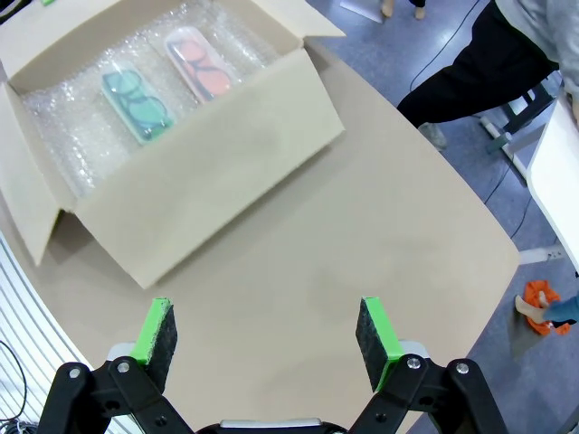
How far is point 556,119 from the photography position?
61.9 centimetres

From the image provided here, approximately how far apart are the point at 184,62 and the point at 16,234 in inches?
13.95

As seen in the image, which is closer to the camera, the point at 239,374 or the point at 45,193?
the point at 45,193

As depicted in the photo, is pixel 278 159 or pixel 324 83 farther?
pixel 324 83

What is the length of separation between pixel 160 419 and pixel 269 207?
0.368 meters

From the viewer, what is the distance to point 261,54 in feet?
1.406

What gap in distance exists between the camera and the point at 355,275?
0.432 metres

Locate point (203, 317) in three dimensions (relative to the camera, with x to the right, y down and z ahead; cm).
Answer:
(-11.0, 11.9, 39.1)

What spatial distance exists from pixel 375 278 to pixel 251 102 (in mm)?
280

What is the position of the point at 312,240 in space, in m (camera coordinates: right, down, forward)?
(0.030, 0.023, 0.432)

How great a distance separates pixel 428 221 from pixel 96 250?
478mm

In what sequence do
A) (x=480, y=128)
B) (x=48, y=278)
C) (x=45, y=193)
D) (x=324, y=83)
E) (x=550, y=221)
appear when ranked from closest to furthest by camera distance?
(x=45, y=193) < (x=48, y=278) < (x=324, y=83) < (x=550, y=221) < (x=480, y=128)

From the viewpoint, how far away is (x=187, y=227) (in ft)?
1.146

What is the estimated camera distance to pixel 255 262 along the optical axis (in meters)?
0.414

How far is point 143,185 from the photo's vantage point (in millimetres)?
307

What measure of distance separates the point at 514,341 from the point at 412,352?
1.906 metres

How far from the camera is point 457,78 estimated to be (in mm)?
906

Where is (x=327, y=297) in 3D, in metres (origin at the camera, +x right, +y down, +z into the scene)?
(0.049, 0.098, 0.421)

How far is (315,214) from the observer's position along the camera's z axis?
0.440 meters

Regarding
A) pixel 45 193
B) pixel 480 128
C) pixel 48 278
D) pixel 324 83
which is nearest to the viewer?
pixel 45 193

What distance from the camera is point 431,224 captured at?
0.467 metres

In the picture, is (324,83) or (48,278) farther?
(324,83)

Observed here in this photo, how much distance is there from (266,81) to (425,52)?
1.889 metres
